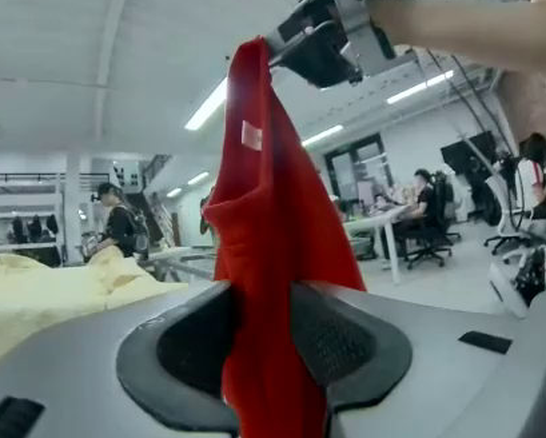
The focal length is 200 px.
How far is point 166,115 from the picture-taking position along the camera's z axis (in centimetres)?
268.0

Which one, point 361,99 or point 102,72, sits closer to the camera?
point 102,72

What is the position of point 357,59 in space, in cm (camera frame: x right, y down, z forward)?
(9.2, -16.3, 16.4)

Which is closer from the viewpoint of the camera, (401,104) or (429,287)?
(429,287)

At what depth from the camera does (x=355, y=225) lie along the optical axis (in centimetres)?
222.6

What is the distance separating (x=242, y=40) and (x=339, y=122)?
109.10 inches

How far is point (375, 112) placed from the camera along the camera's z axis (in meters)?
3.777

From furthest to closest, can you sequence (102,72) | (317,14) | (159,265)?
(102,72) > (159,265) > (317,14)

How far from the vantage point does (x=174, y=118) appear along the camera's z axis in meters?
2.814

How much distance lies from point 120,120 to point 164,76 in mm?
1269

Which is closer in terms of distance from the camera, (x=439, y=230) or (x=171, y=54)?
(x=171, y=54)

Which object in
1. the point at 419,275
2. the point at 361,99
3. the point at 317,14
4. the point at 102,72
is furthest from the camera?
the point at 361,99

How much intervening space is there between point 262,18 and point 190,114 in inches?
76.46

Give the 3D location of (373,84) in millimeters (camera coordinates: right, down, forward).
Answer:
(1828, -2298, 2901)

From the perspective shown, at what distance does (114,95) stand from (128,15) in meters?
1.254

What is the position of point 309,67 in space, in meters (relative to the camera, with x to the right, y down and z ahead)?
(0.046, -0.178, 0.198)

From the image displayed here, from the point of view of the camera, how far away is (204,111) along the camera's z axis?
87.41 inches

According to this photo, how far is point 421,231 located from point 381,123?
3.365 meters

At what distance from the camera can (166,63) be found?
1664mm

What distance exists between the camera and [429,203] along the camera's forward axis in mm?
2296

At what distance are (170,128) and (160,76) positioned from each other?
1.376 metres

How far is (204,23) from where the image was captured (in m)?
1.300

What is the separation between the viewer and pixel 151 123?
2.781 meters
